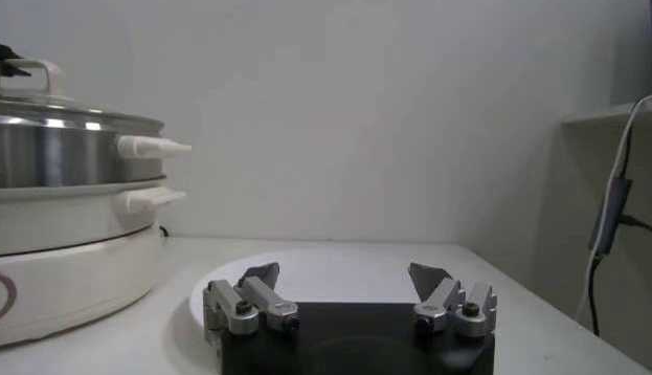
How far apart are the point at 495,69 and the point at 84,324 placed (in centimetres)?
80.6

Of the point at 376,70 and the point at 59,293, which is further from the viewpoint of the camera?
the point at 376,70

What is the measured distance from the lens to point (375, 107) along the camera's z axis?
2.357 feet

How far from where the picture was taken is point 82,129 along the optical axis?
0.330 m

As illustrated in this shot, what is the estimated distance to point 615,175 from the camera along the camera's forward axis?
0.520 m

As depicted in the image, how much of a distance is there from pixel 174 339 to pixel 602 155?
35.18 inches

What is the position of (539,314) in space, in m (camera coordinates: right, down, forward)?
(0.270, 0.161, 0.431)

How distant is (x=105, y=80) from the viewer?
701mm

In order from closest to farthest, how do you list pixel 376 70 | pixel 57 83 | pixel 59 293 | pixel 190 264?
pixel 59 293 → pixel 57 83 → pixel 190 264 → pixel 376 70

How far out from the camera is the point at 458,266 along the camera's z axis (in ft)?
2.013

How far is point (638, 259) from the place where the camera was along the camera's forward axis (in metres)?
0.629

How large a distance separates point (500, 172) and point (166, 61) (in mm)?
735

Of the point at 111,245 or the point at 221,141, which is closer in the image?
the point at 111,245

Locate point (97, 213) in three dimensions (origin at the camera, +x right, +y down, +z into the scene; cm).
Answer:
(-22.9, 2.6, 34.8)

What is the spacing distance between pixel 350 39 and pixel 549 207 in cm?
57.3

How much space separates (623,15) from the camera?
72.0 cm

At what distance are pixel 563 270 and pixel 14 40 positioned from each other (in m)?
1.263

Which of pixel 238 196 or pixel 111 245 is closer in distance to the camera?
pixel 111 245

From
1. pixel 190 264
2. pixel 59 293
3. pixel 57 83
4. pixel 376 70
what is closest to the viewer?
pixel 59 293

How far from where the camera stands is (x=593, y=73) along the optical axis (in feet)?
2.399

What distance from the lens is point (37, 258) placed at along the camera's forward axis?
12.16 inches

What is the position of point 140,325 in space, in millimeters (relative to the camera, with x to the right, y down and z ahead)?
(-196, 146, 366)

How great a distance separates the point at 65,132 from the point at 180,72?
1.392 feet
